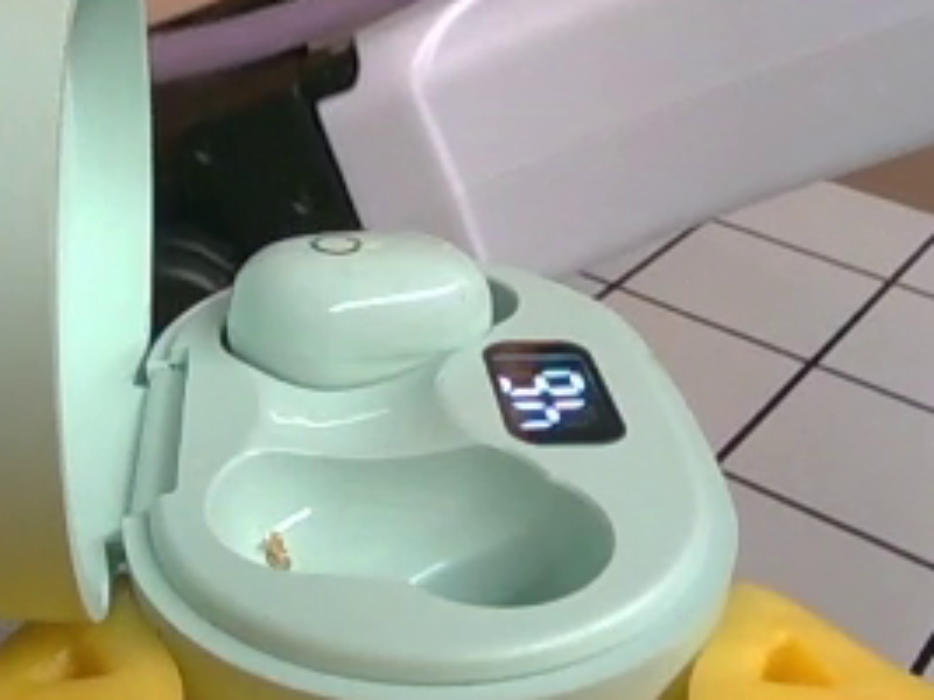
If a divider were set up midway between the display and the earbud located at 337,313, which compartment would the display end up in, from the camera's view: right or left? right
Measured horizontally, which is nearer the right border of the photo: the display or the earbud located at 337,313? the display
